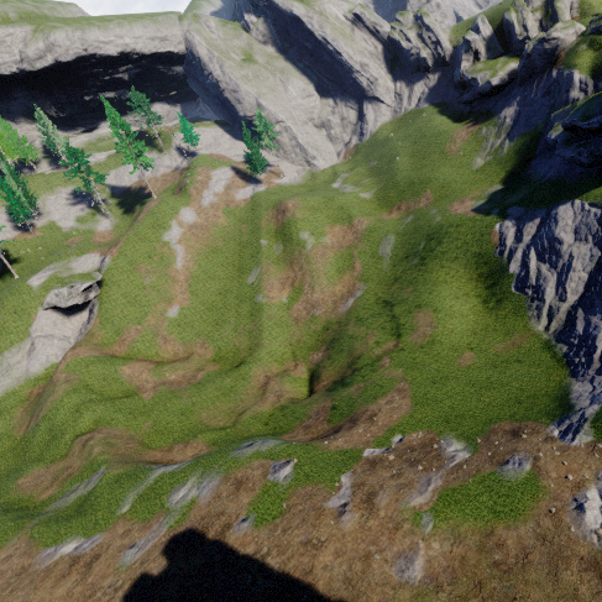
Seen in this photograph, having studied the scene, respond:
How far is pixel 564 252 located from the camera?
31185mm

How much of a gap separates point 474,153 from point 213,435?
158 feet

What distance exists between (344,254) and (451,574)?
4011 centimetres

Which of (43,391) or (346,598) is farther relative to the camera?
(43,391)

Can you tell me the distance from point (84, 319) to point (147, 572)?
4017 centimetres

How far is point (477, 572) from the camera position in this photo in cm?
1632

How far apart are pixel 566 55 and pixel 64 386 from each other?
224ft

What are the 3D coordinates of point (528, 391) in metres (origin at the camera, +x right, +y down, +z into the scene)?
(15.27, 5.97, 25.77)

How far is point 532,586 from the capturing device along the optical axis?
15.0m

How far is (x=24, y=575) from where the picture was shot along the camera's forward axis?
2644 cm

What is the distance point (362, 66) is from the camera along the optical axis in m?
69.7

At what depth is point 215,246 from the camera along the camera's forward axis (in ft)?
203

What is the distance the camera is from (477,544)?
56.4 ft

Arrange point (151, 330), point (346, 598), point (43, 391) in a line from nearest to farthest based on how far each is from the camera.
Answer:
point (346, 598), point (43, 391), point (151, 330)

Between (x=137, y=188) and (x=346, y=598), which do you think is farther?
(x=137, y=188)

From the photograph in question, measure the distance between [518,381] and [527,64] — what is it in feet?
148

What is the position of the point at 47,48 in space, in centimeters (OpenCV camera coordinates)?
(-4376, -4410, 6944)

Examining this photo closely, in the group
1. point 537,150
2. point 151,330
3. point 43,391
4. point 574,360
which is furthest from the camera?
point 151,330

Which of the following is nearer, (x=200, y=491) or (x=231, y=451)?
(x=200, y=491)

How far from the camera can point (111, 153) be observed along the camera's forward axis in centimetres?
8015

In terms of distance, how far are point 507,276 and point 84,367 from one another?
45.5 meters

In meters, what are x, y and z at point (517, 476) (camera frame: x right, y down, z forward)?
(10.48, 8.39, 18.98)

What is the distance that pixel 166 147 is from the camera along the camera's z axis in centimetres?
7710
